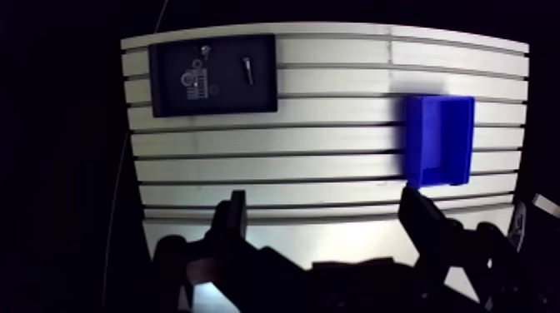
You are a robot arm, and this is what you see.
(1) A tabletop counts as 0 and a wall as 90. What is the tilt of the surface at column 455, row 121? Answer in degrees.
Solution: 84
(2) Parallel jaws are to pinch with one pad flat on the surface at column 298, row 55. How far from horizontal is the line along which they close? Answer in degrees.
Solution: 90
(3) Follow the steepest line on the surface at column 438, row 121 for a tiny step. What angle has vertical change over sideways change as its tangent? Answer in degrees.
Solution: 1
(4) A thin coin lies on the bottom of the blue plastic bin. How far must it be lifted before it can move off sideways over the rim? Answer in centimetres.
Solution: 7
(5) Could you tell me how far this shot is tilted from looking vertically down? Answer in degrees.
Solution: 16
